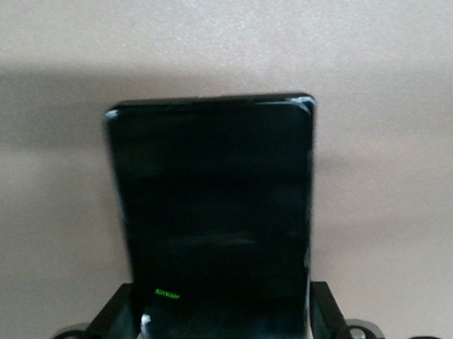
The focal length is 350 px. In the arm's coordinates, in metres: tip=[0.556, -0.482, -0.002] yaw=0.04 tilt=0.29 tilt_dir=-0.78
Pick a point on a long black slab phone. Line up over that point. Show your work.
Long black slab phone: pixel (214, 204)
Spot straight below the gripper: (226, 294)
Gap right in the image ≈ -0.006 m
Gap up in the image ≈ 0.057 m
Image right, in the arm's axes = (cos(yaw), sin(yaw)) = (cos(0.04), sin(0.04)) = (0.999, 0.040)
Image up, in the arm's axes = (-sin(yaw), cos(yaw)) = (-0.040, 0.999)
Move = gap right × image right + gap up × image up = -0.006 × (0.999, 0.040) + 0.057 × (-0.040, 0.999) = (-0.008, 0.057) m
New position = tip + move = (0.556, -0.482) + (-0.008, 0.057) = (0.548, -0.425) m
Distance to move = √((-0.008)² + 0.057²) = 0.058 m
Lined up to begin with (within 0.02 m)? 0.058 ≥ 0.02, so no
